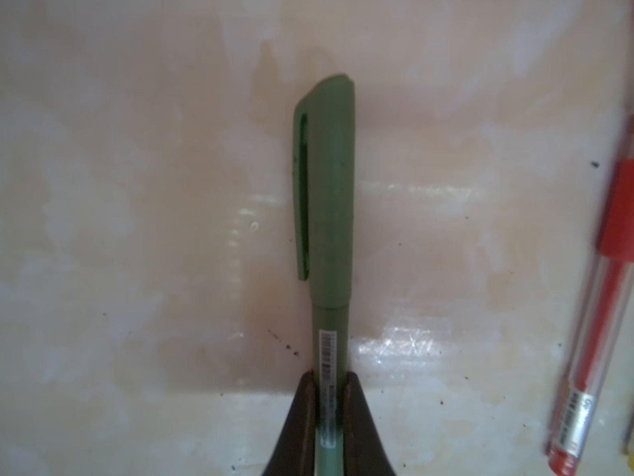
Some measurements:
Q: distance from camera to the point at (613,397)? (Unit: m) Digits only.
A: 0.103
Q: Say the depth of the point at (413,110). (Unit: m) Digits only.
A: 0.077
Q: Using depth, how far is the point at (435,116) from the point at (473,109)? (Unit: m) Digits only.
A: 0.012
Q: How far into the scene is the point at (473,109), counting from the camera? (Unit: m) Digits only.
A: 0.077
Q: Report the depth value at the point at (435,116). (Unit: m) Digits only.
A: 0.077
Q: Find the depth of the point at (169,57). (Unit: m) Digits only.
A: 0.074
Q: How far are the point at (169,57) and the point at (115,117) from each other? (Unit: m) Digits only.
A: 0.022
Q: Can you tell how far the point at (339,378) is from the camera? (Unit: m) Digits only.
A: 0.086
